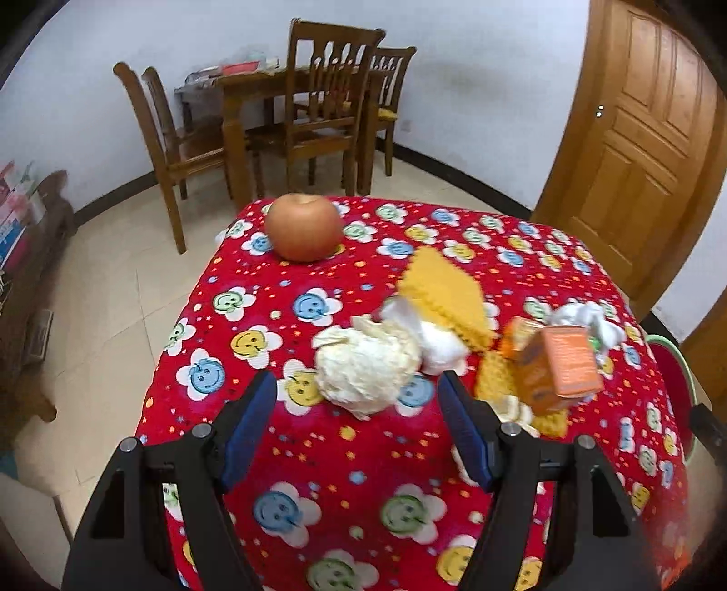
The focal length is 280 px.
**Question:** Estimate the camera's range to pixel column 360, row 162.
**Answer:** It's roughly 139.8 cm from the lens.

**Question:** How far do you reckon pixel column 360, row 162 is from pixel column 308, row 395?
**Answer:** The distance is about 146.6 cm.

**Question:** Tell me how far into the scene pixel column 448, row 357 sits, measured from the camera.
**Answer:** Around 18.0 cm.

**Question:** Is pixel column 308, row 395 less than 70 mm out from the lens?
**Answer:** No

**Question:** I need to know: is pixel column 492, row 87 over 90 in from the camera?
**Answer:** No

